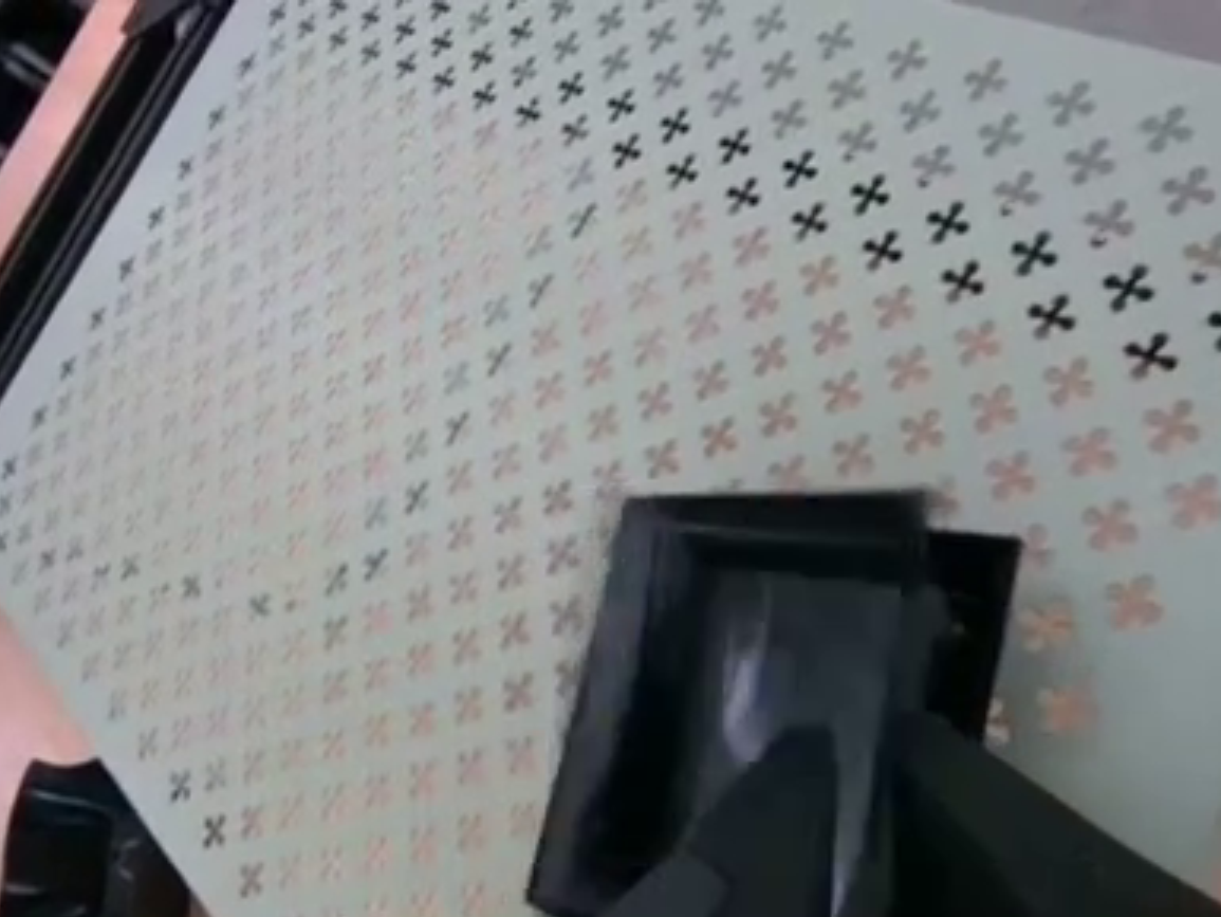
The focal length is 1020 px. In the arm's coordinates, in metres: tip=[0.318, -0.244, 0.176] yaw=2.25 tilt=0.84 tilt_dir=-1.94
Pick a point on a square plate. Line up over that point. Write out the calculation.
Square plate: at (750, 686)
Where the gripper would land: (962, 793)
Offset right in the picture ~ -0.016 m
Offset up in the picture ~ 0.009 m
Picture right, in the arm's axes = (cos(yaw), sin(yaw)) = (cos(2.25), sin(2.25)) = (-0.628, 0.778)
Picture up, in the arm's axes = (-sin(yaw), cos(yaw)) = (-0.778, -0.628)
Move = offset right * picture right + offset up * picture up = -0.016 * (-0.628, 0.778) + 0.009 * (-0.778, -0.628) = (0.003, -0.018) m
Goal = tip + move = (0.318, -0.244) + (0.003, -0.018) = (0.321, -0.262) m
Length of the move = sqrt(0.003**2 + (-0.018)**2) = 0.018 m
Lined up before moving (within 0.02 m)? 0.018 < 0.02, so yes
